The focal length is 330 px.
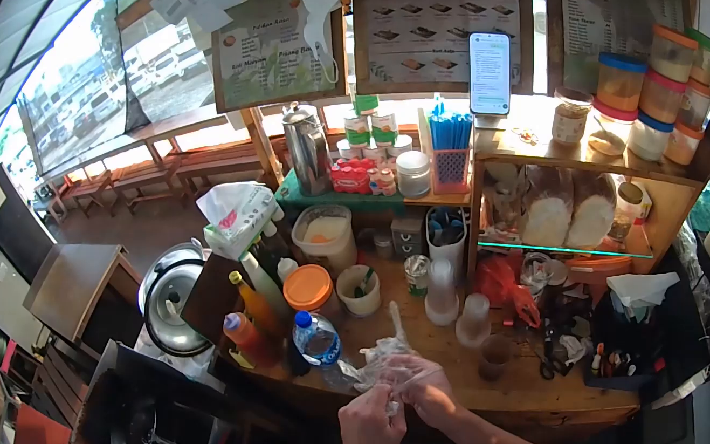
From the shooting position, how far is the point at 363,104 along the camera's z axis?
0.840 meters

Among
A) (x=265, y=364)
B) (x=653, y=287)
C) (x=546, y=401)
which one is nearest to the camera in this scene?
(x=653, y=287)

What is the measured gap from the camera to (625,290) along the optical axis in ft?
1.801

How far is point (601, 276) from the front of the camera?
0.647 metres

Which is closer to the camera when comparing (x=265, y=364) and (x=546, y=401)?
(x=546, y=401)

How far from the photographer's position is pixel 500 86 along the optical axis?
0.541 m

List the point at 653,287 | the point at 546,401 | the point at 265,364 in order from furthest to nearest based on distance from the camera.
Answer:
the point at 265,364 → the point at 546,401 → the point at 653,287

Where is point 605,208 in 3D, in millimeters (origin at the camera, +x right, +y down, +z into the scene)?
(496, -39, 529)

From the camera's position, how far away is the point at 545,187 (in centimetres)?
56.6

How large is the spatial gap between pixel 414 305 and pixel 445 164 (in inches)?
15.72

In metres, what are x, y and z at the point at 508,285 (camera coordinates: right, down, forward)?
(0.371, 0.151, 0.736)

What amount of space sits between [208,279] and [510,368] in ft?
2.637

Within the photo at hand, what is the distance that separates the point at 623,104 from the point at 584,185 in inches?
8.20

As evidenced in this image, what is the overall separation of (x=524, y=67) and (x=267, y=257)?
0.766 m

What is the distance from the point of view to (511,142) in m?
0.543

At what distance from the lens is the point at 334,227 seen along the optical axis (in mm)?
1030

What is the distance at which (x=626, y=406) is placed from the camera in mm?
513

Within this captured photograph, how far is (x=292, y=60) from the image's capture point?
2.205 feet

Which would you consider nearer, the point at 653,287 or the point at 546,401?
the point at 653,287

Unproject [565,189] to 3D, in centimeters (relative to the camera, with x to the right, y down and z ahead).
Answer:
(40.6, -7.2, 55.2)

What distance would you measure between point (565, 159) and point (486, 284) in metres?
0.418

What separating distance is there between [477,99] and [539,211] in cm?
25.4
